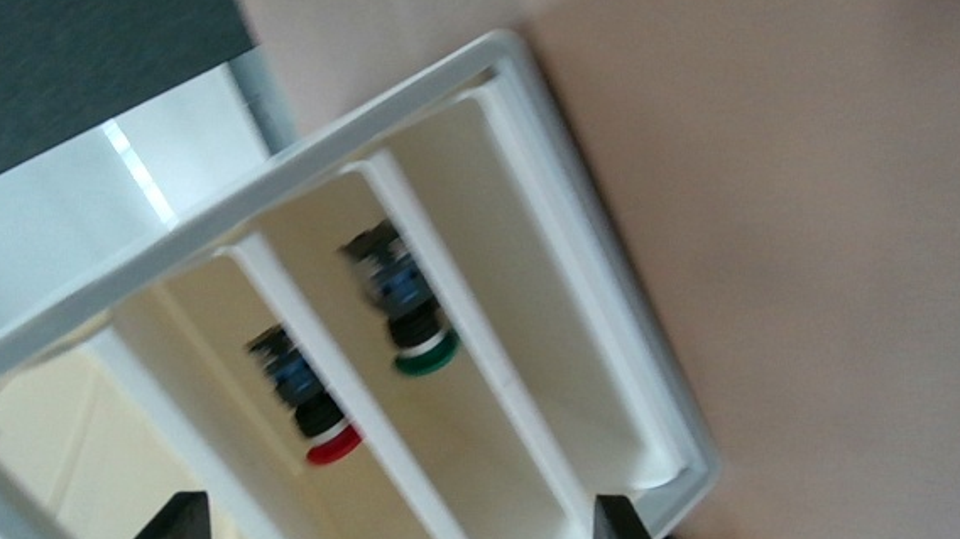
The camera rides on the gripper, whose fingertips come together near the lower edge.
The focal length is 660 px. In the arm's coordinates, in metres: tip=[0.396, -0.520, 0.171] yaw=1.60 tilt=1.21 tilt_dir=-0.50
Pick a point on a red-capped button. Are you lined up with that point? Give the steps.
Red-capped button: at (315, 408)
Spot straight below the gripper: (825, 184)
Error right in the picture ≈ -0.110 m
Error up in the picture ≈ -0.161 m
Picture right, in the arm's axes = (cos(yaw), sin(yaw)) = (cos(1.60), sin(1.60)) = (-0.029, 1.000)
Picture up, in the arm's axes = (-sin(yaw), cos(yaw)) = (-1.000, -0.029)
Move = error right * picture right + error up * picture up = -0.110 * (-0.029, 1.000) + (-0.161) * (-1.000, -0.029) = (0.164, -0.105) m
Goal = tip + move = (0.396, -0.520) + (0.164, -0.105) = (0.560, -0.625) m
Length of the move = sqrt(0.164^2 + (-0.105)^2) = 0.195 m
Lined up (within 0.02 m)? 0.195 >= 0.02, so no
